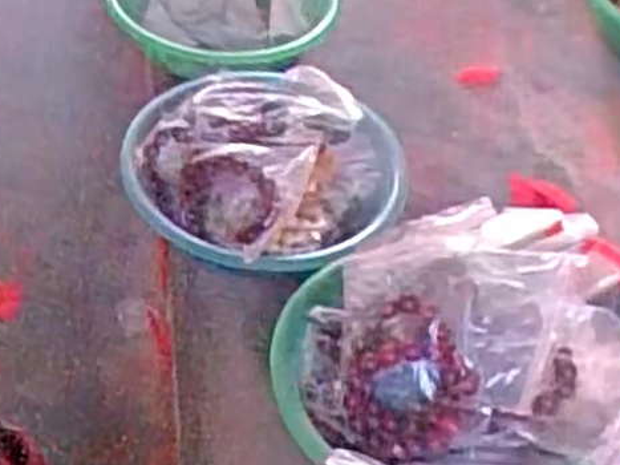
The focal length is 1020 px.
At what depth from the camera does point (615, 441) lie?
0.659 metres

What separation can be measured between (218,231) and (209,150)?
0.072 m

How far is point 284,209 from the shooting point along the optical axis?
82.8 cm

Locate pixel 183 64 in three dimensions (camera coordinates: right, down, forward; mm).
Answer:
(-131, -174, 1050)

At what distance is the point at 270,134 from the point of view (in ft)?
2.832

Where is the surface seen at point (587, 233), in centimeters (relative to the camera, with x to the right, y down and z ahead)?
(23.4, 0.1, 88.5)

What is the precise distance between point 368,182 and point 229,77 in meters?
0.172

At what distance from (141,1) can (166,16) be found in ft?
0.120

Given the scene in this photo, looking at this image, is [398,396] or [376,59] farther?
[376,59]

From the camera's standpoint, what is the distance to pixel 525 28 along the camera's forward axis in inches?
47.35

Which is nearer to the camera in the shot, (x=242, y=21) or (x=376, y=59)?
(x=242, y=21)

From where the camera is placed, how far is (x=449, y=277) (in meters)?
0.743

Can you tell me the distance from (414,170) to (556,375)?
0.429 m

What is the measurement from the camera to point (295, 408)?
0.719 meters

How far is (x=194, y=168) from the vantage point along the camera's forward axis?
857 mm

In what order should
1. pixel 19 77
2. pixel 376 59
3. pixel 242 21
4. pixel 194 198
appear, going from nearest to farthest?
pixel 194 198 < pixel 242 21 < pixel 376 59 < pixel 19 77

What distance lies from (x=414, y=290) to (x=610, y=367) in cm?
14.3

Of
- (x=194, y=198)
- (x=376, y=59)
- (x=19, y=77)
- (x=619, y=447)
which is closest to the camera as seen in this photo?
(x=619, y=447)

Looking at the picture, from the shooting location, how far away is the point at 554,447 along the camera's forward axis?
663 mm

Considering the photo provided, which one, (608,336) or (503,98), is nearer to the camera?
(608,336)

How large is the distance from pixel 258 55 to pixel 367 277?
34.8 centimetres

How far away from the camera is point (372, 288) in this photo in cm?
73.4

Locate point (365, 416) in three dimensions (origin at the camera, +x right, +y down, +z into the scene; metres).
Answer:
(0.038, 0.125, 0.695)
